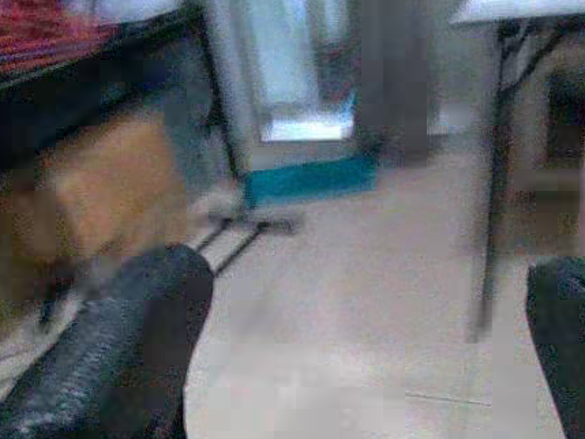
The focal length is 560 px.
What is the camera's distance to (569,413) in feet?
0.28

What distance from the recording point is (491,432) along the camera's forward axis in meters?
0.99

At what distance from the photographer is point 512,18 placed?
0.90 metres

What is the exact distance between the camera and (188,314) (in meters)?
0.09

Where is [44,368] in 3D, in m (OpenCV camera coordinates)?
(-0.028, 0.017, 0.065)

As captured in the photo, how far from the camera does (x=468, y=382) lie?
109.1cm

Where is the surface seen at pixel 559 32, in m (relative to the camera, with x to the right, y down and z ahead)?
(0.470, -0.330, 0.957)

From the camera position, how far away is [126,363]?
0.07 m

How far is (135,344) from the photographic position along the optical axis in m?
0.07

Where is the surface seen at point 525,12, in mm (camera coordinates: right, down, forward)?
(383, -339, 897)

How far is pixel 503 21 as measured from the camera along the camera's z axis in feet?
2.94

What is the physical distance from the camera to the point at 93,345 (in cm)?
6.7
